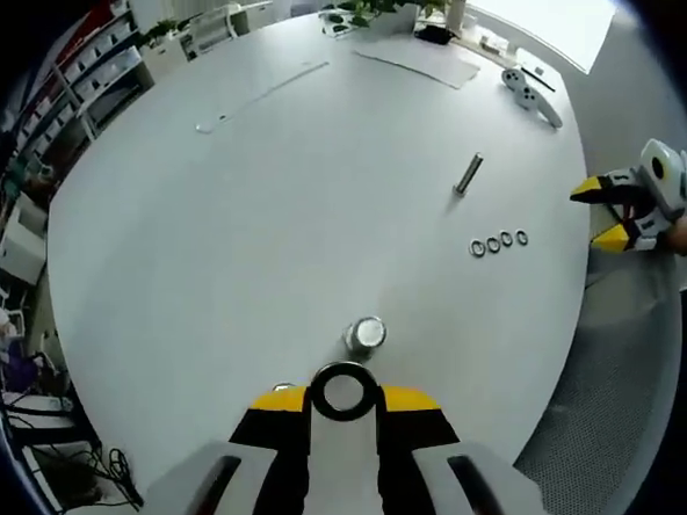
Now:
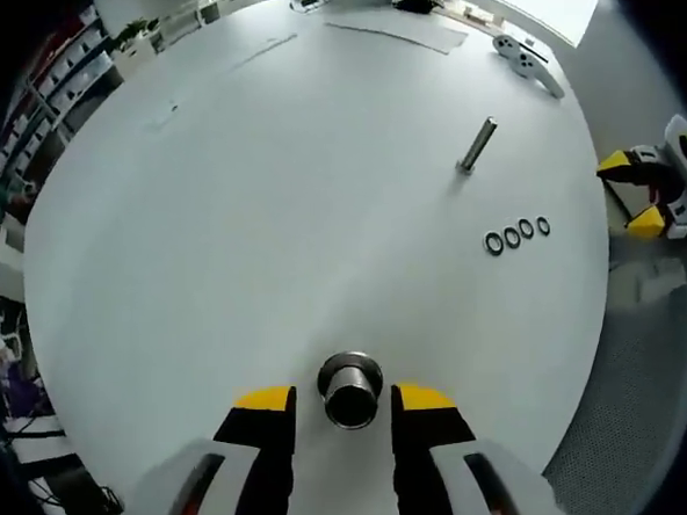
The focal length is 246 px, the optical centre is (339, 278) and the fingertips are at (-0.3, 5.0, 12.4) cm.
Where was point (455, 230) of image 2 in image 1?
[447, 238]
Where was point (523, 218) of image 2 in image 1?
[505, 231]
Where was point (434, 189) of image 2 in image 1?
[433, 207]
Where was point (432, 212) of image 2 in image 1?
[430, 224]
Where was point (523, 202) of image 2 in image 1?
[507, 218]
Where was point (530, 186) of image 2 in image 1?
[515, 206]
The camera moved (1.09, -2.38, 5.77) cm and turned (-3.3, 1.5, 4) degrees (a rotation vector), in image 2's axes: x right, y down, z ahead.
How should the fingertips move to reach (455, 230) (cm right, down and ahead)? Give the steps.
In image 1: (447, 238)
Lens distortion: small
With the camera's turn undone = (447, 238) rotated by (3.3, -1.5, -4) degrees = (437, 217)
Parallax in x = 437 - 455 = -18 px
Pixels from centre = 437 - 339 = 98 px
Depth = (focal length * move right - pixels from centre * move ahead) / parallax = (246 * 1.09 - 98 * 5.77) / (-18) = (268.14 - 565.46) / (-18) = -297.32 / (-18) = 16.5 cm
Right of the camera ≈ 8.6 cm
Down from the camera ≈ -3.6 cm
From the fingertips = (right, down, depth) - fingertips = (8.6, -3.6, 16.5) - (-0.3, 5.0, 12.4) = (8.9, -8.6, 4.1) cm
Would the fingertips close on that exact spot? no
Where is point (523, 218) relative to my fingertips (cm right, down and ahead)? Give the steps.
In image 1: (505, 231)
Lens distortion: too large to triangulate
Depth by eye ≈ 17.1 cm
Right of the camera ≈ 16.6 cm
Down from the camera ≈ -5.4 cm
From the fingertips = (right, down, depth) - fingertips = (16.6, -5.4, 17.1) - (-0.3, 5.0, 12.4) = (16.9, -10.4, 4.7) cm
Would the fingertips close on that exact spot? no
